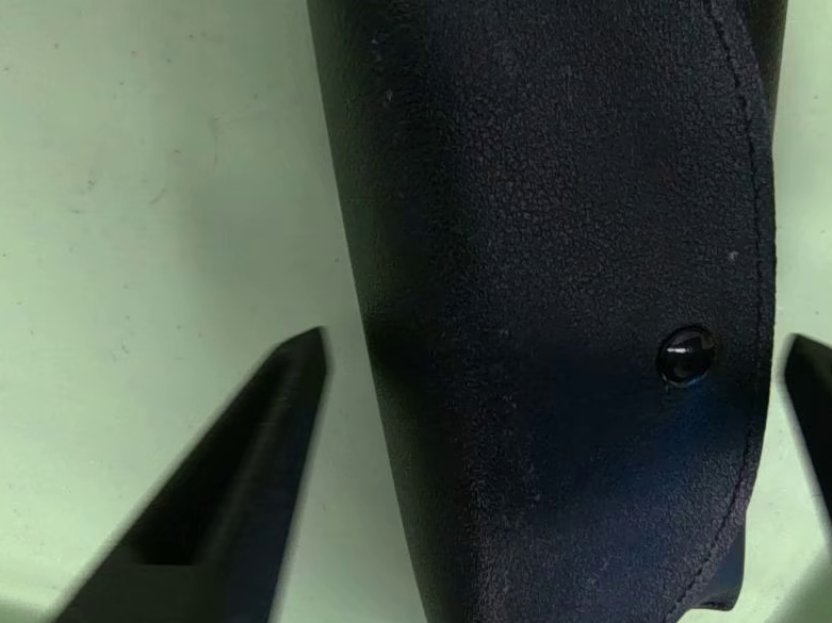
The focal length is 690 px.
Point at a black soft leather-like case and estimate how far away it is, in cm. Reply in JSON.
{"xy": [552, 126], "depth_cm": 8.9}
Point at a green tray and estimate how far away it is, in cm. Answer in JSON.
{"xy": [78, 243], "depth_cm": 13.1}
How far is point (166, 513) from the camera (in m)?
0.079
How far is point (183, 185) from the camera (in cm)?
12.7
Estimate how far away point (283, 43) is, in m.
0.116
